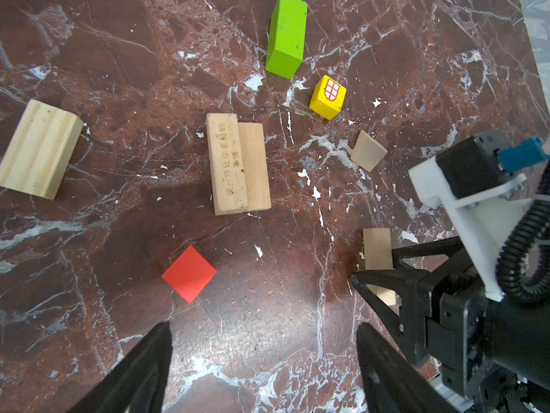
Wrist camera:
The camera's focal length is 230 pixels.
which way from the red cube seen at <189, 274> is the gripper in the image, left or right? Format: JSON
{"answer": "right"}
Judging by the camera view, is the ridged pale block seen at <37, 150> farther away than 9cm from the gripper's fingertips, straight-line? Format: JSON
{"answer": true}
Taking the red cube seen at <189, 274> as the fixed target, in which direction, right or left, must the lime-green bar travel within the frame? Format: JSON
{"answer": "left"}
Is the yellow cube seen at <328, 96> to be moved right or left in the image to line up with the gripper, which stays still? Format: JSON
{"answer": "left"}
